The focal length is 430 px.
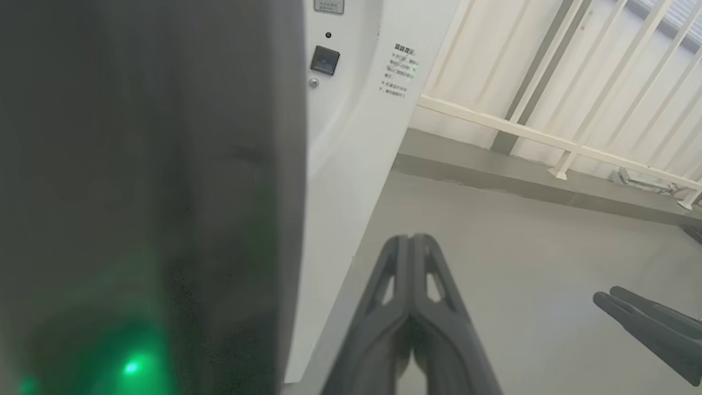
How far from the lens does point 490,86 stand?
134.1 cm

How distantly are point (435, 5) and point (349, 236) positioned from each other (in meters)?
0.25

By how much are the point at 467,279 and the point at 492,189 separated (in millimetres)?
575

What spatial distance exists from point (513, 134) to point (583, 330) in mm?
745

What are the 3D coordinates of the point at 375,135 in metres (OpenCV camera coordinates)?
(0.023, -0.058, 0.404)

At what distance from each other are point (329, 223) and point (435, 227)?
2.321ft

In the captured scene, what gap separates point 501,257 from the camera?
107.7 cm

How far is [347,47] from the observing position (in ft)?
1.19

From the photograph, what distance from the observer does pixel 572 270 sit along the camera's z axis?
44.47 inches

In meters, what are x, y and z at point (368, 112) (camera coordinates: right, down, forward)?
(0.016, -0.077, 0.390)

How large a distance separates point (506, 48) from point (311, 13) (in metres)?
1.11

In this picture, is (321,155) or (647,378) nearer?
(321,155)

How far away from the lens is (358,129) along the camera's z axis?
39.7 centimetres

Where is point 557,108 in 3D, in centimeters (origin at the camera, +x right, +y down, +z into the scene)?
(73.3, -31.4, 143.4)

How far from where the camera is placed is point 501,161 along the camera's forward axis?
59.65 inches

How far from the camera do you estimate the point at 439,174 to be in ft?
4.45

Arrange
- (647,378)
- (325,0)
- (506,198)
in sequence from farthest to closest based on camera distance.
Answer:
(506,198)
(647,378)
(325,0)

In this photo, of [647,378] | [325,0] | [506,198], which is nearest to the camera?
[325,0]

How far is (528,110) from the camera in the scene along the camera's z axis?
1.42 metres

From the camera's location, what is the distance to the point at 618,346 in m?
0.90

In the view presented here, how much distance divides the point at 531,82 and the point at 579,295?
71.4cm

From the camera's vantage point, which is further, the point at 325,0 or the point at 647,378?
the point at 647,378
